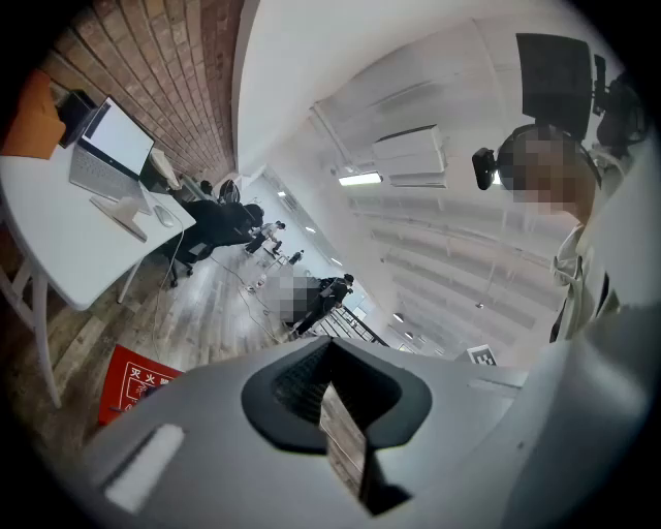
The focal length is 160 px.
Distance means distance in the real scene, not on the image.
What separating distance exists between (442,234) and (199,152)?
13.056 ft

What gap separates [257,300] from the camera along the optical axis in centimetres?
263.9

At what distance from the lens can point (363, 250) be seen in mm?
5017

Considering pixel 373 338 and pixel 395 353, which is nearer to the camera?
pixel 395 353

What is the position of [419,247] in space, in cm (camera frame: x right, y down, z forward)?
(232.9, -37.4, 366.7)

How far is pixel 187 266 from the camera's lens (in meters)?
1.40

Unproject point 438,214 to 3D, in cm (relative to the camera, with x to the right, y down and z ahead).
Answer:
(208.2, -90.9, 255.0)

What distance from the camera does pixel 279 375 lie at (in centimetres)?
6.2

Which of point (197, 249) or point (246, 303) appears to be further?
point (246, 303)

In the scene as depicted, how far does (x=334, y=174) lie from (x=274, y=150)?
1564mm

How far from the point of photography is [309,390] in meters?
0.08

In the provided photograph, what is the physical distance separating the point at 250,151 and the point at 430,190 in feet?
10.15

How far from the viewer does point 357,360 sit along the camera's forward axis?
78 mm

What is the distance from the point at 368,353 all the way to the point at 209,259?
2.84 m

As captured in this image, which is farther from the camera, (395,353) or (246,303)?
(246,303)

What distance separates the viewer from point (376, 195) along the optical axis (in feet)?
11.49

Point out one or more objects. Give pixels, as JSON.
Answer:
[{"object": "red box", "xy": [129, 382]}]

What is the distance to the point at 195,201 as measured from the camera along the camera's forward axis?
954mm
